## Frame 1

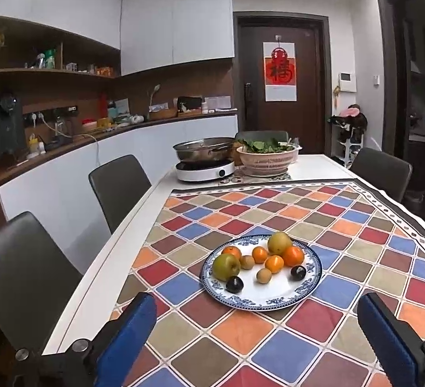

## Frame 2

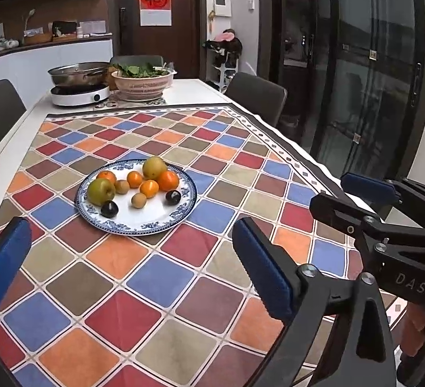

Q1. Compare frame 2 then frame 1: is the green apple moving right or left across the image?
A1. right

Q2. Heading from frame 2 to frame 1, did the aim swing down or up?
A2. up

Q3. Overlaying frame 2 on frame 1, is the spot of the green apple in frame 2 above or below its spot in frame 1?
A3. above

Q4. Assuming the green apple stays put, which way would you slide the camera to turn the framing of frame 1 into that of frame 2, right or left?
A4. right

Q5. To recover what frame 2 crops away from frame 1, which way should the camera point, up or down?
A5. up

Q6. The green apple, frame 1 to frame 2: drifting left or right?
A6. left

